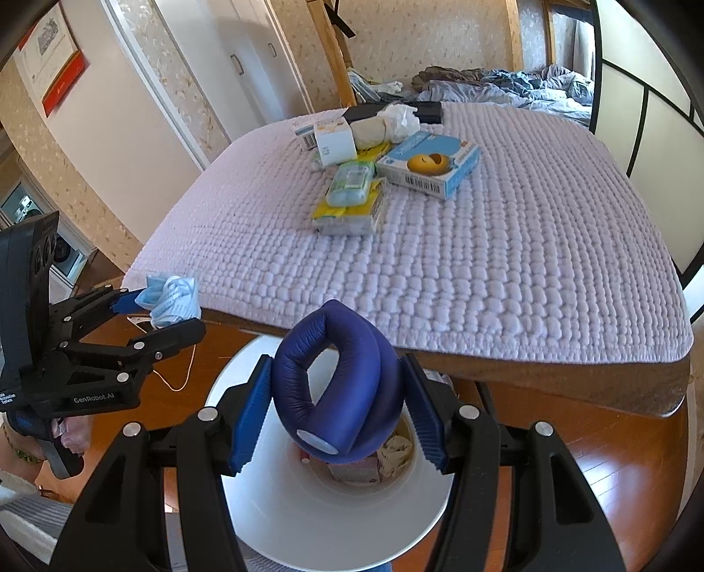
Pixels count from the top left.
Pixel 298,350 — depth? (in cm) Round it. Around 11 cm
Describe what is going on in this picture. A black gripper holds a bent, dark-blue tube-shaped object over a white bin beside a bed with a quilted cover, while a second gripper at the left holds a crumpled light-blue mask.
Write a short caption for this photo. Gripper holding blue object over bin
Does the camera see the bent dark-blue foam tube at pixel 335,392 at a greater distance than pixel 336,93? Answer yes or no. No
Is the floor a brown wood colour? Yes, it is reddish brown.
